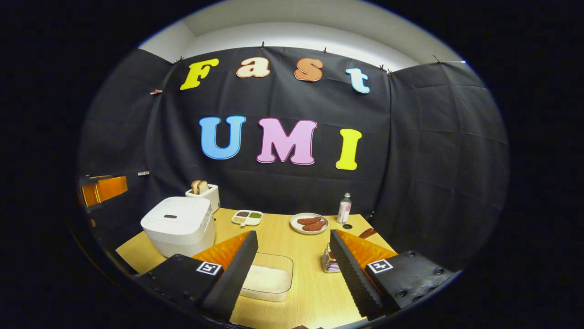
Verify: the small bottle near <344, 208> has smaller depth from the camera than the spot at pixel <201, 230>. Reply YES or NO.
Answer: NO
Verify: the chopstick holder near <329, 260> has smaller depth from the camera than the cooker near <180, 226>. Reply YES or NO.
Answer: NO
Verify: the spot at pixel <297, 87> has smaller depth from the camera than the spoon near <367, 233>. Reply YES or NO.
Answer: NO
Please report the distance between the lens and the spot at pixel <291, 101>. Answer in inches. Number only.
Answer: 33.0
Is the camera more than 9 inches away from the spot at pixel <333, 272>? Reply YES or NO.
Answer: YES
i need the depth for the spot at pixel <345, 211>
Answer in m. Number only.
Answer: 0.723
